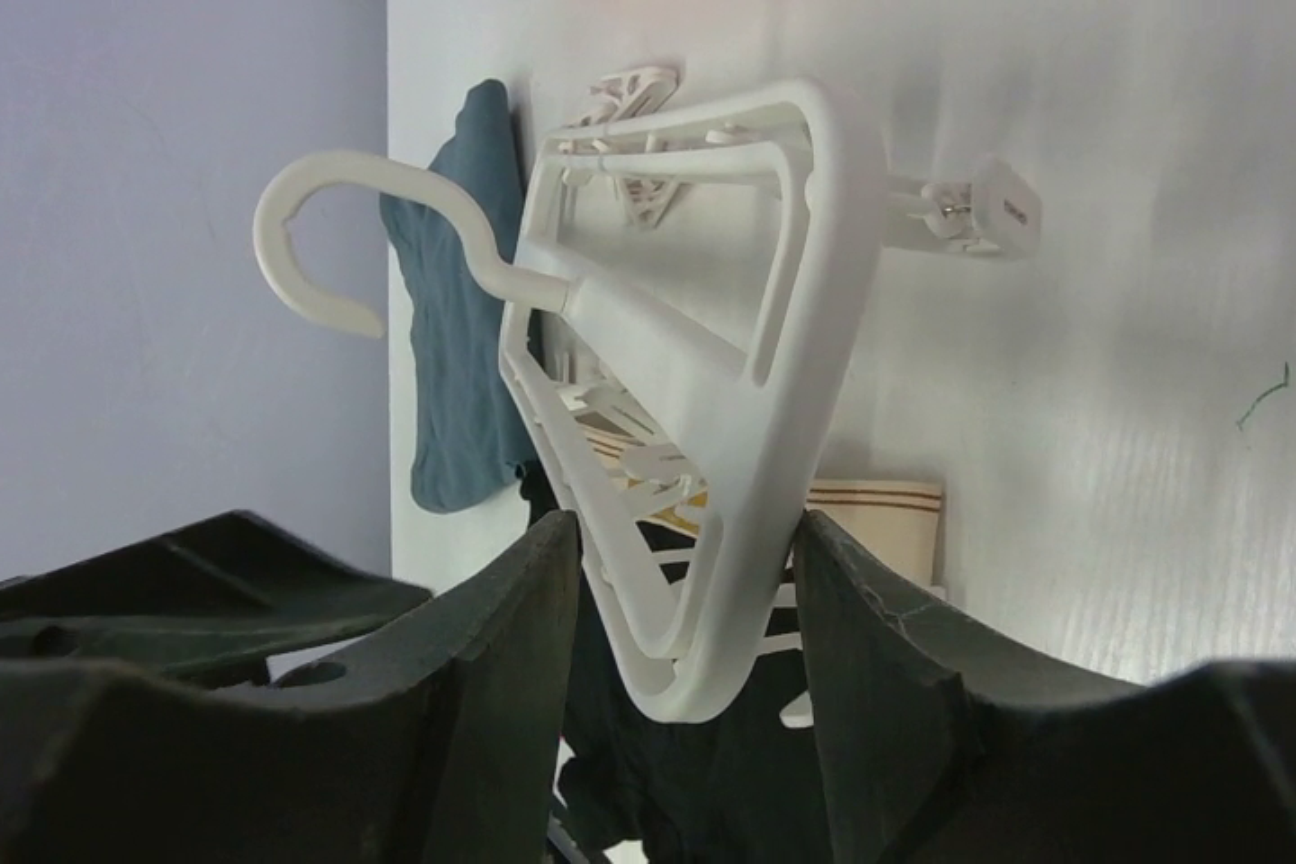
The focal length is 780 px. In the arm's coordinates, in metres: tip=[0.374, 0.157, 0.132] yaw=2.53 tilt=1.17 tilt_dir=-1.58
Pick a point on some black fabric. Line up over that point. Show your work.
Black fabric: at (702, 791)
Spot straight below the gripper: (1029, 485)
Offset right in the picture ≈ -0.156 m
Offset up in the picture ≈ -0.152 m
Picture right, in the arm's axes = (cos(yaw), sin(yaw)) = (cos(2.53), sin(2.53)) = (-0.819, 0.574)
Picture up, in the arm's axes = (-sin(yaw), cos(yaw)) = (-0.574, -0.819)
Move = offset right · picture right + offset up · picture up = -0.156 · (-0.819, 0.574) + (-0.152) · (-0.574, -0.819) = (0.215, 0.035) m
Target = tip + move = (0.374, 0.157) + (0.215, 0.035) = (0.589, 0.192) m
Length of the move = √(0.215² + 0.035²) = 0.218 m
Lined up to begin with (within 0.02 m)? 0.218 ≥ 0.02, so no
